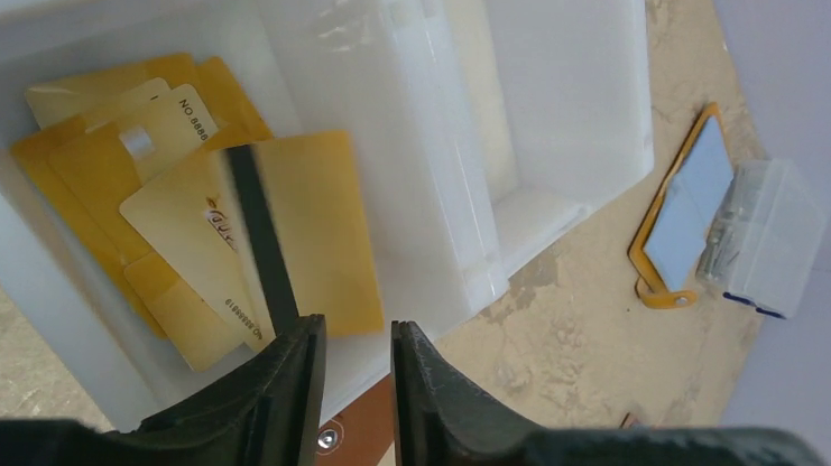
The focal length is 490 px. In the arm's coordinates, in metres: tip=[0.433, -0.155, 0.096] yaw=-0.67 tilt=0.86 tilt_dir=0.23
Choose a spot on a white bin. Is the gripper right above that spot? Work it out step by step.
White bin: pixel (479, 77)
Spot straight below the gripper: (275, 282)
Gap right in the image: about 0.124 m
Gap up in the image: about 0.091 m
Image right, in the arm's axes = (cos(yaw), sin(yaw)) = (cos(-0.67), sin(-0.67)) = (0.784, -0.621)
Image up, in the arm's axes = (-sin(yaw), cos(yaw)) = (0.621, 0.784)
Move = gap right * image right + gap up * image up = 0.124 * (0.784, -0.621) + 0.091 * (0.621, 0.784) = (0.154, -0.006) m
New position = tip + move = (0.433, -0.155) + (0.154, -0.006) = (0.587, -0.161) m
Length of the move = sqrt(0.154^2 + (-0.006)^2) = 0.154 m
Lined up (within 0.02 m)? 0.154 >= 0.02, so no
